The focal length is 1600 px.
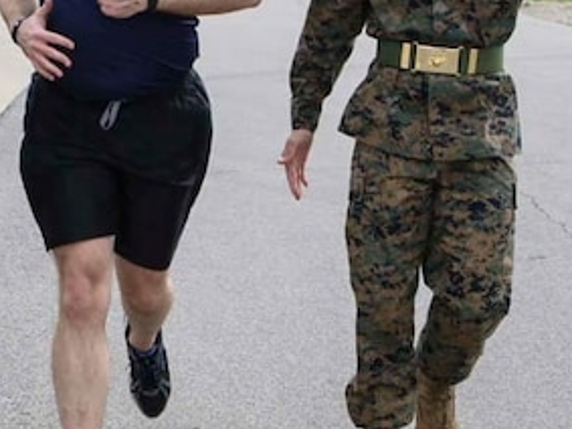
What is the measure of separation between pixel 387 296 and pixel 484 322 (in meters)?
0.28

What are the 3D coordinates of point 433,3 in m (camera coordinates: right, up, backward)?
(0.40, 0.58, -4.38)

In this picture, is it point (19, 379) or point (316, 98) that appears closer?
point (316, 98)

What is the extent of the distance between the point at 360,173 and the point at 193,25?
0.64 meters

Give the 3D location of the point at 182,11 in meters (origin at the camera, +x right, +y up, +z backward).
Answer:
(-0.28, 0.55, -4.33)

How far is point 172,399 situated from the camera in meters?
5.50

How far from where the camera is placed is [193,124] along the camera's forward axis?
15.0 ft

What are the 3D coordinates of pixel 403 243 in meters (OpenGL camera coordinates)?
(0.32, -0.08, -4.47)

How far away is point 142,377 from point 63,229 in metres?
0.85

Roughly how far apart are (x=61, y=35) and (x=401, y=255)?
44.1 inches

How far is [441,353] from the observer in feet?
15.2

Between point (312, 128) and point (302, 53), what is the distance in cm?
22

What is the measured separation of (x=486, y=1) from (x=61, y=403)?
1.61 metres

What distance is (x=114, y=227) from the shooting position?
451 centimetres

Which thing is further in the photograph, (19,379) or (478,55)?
(19,379)

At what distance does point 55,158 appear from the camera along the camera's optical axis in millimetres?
4435

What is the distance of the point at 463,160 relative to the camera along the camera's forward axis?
14.4 ft

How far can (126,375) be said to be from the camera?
589 cm

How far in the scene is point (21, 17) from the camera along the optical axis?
15.3ft

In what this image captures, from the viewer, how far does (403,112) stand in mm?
4416

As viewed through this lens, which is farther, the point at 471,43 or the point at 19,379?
the point at 19,379
